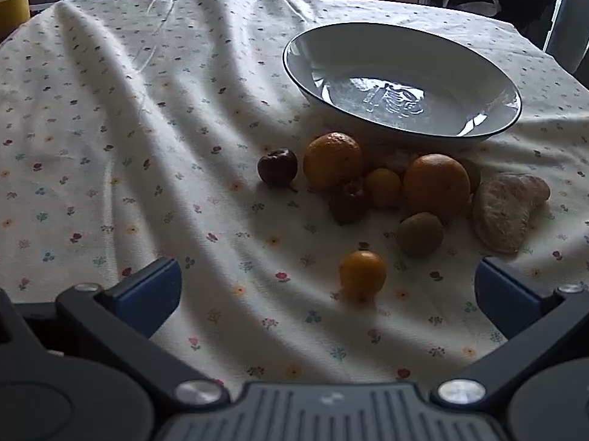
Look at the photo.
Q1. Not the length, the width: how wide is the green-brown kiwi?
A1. About 0.03 m.

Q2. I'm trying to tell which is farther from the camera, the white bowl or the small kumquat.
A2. The white bowl.

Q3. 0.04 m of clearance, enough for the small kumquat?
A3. Yes.

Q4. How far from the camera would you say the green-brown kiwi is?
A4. About 0.25 m.

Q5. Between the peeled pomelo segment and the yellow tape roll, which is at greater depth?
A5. The yellow tape roll.

